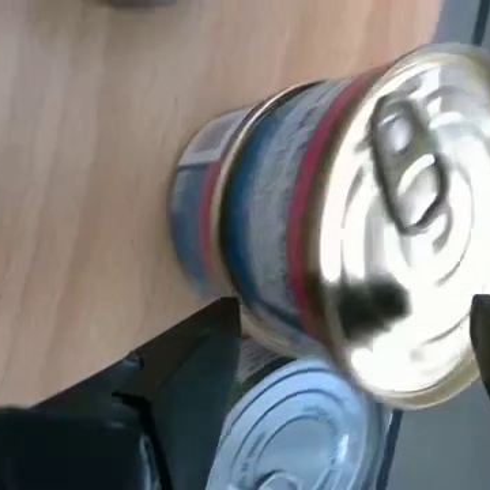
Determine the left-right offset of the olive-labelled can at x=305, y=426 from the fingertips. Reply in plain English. I'd say 1.1 cm to the left.
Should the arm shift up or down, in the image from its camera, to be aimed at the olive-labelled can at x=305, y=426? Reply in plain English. Down, as the camera sees it.
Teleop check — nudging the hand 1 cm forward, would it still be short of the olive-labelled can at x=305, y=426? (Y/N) Y.
